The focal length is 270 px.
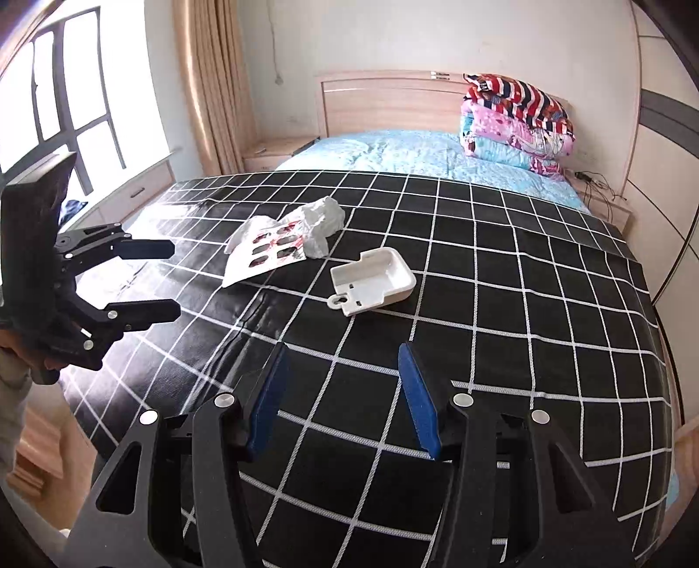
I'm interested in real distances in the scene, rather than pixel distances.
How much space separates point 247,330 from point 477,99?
57.76 inches

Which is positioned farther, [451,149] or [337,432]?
[451,149]

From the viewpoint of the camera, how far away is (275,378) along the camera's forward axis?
0.094 meters

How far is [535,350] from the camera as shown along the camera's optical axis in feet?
0.547

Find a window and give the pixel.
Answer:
(65, 109)

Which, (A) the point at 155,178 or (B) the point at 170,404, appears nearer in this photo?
(B) the point at 170,404

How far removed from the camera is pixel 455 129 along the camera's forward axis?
1496mm

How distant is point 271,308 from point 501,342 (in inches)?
7.53

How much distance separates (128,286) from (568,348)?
0.493 metres

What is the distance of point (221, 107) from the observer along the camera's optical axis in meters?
1.384

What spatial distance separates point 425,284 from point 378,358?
0.083 m

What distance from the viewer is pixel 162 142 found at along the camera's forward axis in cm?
121.7

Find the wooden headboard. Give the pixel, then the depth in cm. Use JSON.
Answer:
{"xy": [385, 101], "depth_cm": 151.6}

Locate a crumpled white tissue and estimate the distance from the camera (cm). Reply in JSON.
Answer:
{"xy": [323, 218], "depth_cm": 27.8}

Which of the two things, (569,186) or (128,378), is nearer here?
(128,378)

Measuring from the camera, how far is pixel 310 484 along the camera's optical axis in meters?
0.125

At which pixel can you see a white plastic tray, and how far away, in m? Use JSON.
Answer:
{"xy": [374, 279], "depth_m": 0.231}

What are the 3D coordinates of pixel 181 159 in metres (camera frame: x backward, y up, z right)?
(-1.362, 0.820, -1.088)

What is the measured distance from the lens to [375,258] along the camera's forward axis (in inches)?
9.13

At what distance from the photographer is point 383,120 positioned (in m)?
1.624

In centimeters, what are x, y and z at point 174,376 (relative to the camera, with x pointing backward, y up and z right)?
(-18.1, -7.6, -14.5)
